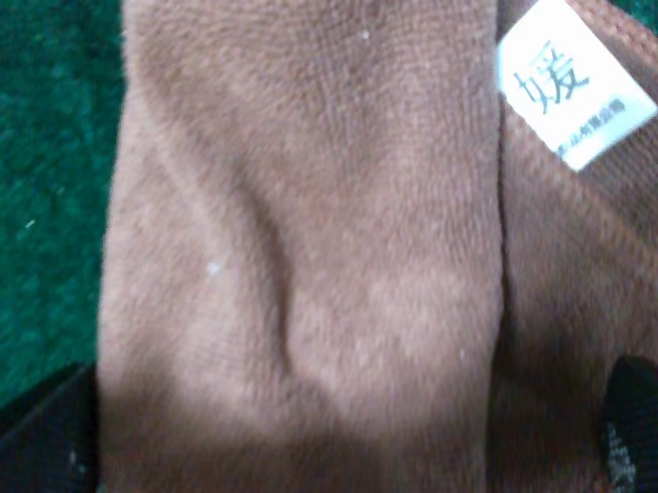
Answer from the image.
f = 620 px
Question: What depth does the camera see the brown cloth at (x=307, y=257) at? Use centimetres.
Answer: 11.5 centimetres

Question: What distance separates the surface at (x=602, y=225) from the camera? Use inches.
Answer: 4.6 inches

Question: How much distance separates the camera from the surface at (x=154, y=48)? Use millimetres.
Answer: 112 millimetres

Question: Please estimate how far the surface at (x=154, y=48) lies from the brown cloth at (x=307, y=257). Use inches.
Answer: 1.8 inches

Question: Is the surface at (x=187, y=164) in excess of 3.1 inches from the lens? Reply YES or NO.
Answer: YES

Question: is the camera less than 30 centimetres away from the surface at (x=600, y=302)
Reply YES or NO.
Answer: YES

